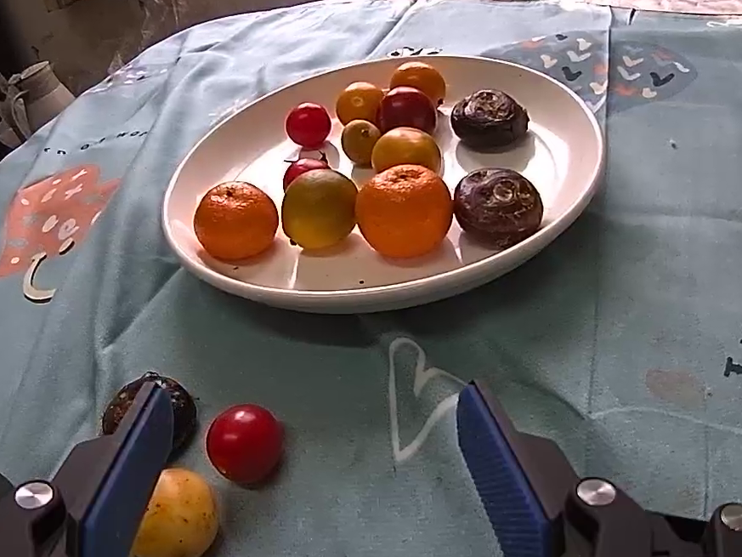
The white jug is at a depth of 98.0 cm.
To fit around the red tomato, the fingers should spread 3.0 cm.
